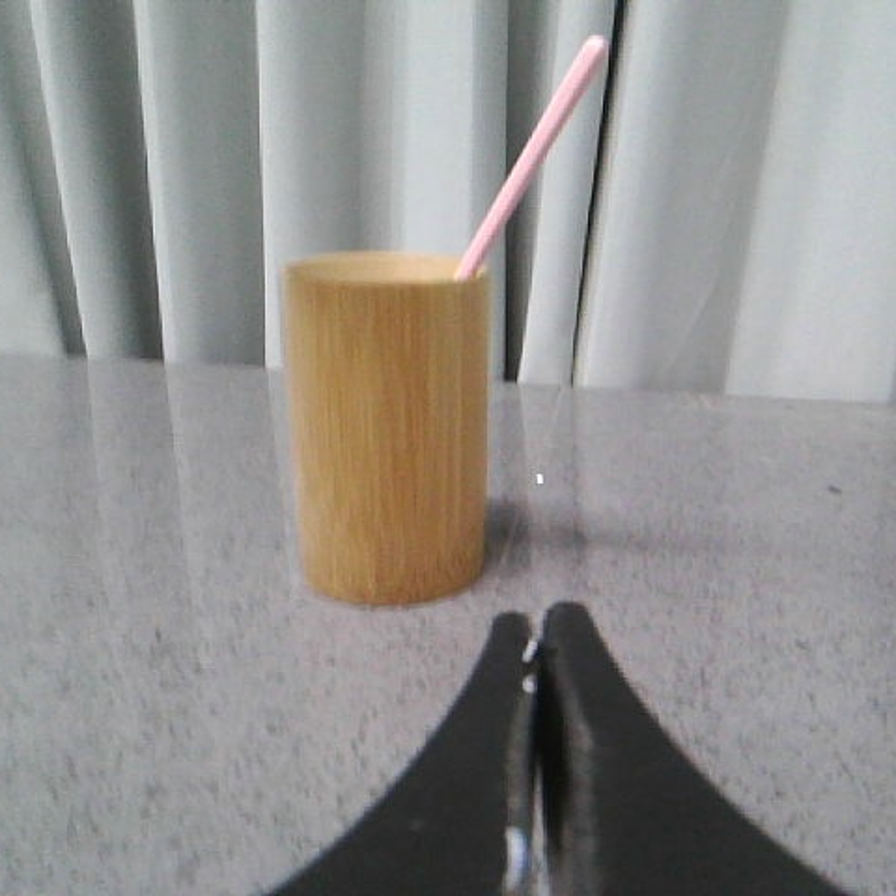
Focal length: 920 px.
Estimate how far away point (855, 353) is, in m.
0.682
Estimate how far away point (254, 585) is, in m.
0.384
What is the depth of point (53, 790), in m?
0.264
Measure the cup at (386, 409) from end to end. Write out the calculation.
Real size ≈ 15.0 cm
Endpoints: (386, 252), (386, 603)
Apparent size = 603 − 252 = 351 px
